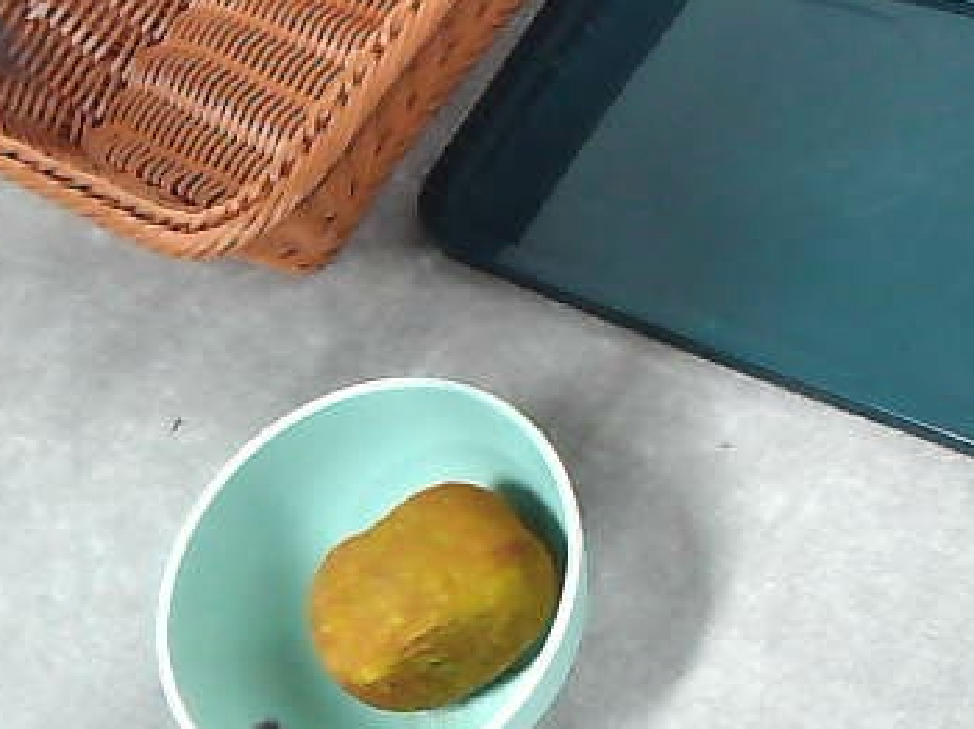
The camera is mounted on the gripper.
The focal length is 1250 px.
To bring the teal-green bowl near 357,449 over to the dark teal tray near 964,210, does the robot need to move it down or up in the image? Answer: up
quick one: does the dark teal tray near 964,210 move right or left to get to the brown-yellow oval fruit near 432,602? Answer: left
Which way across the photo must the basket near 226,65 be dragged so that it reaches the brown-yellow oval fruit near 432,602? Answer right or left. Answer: right
